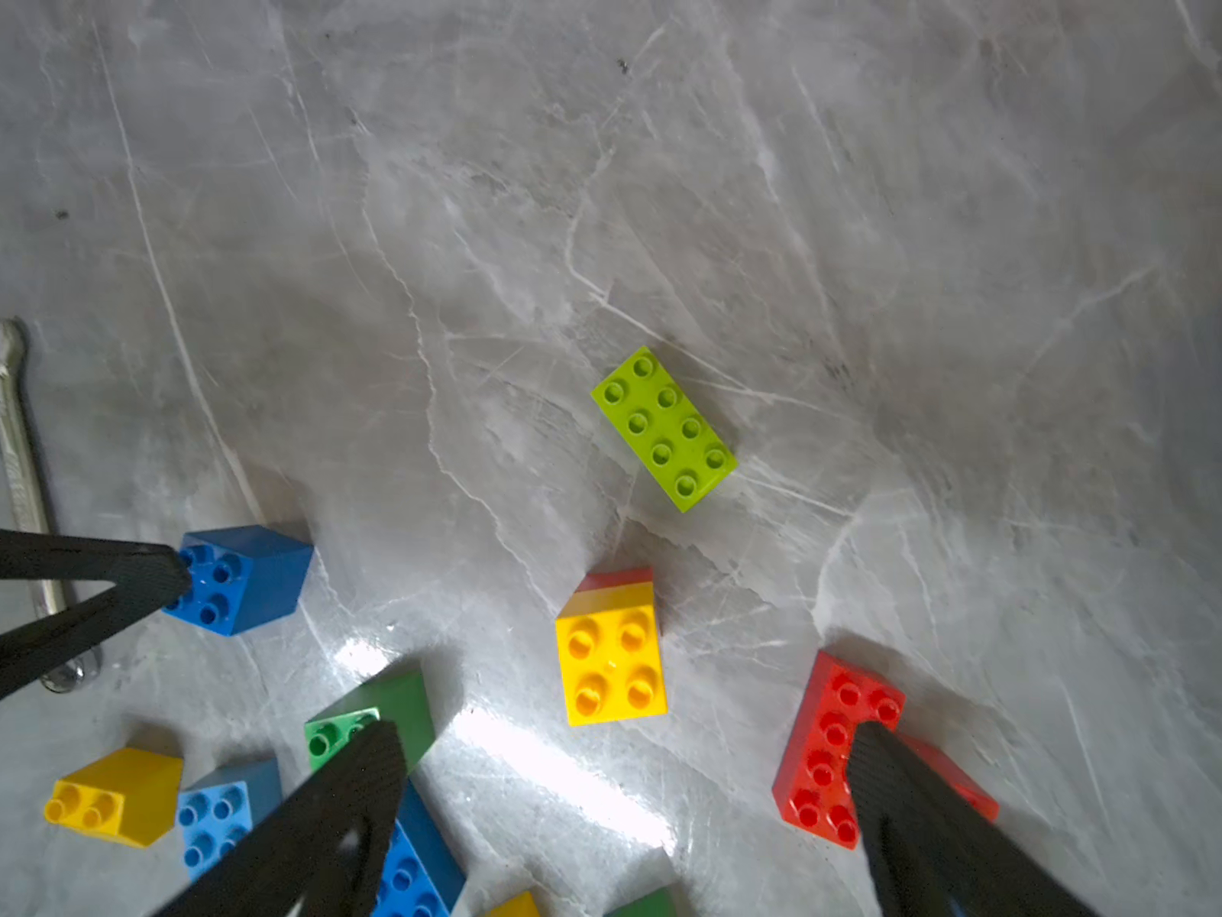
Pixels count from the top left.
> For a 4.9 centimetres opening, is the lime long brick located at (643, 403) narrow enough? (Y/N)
Y
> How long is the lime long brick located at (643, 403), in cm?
~6.2 centimetres
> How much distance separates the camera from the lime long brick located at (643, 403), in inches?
~8.7 inches
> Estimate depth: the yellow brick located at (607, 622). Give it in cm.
~16.1 centimetres
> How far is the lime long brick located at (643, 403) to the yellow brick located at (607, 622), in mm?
~92 millimetres
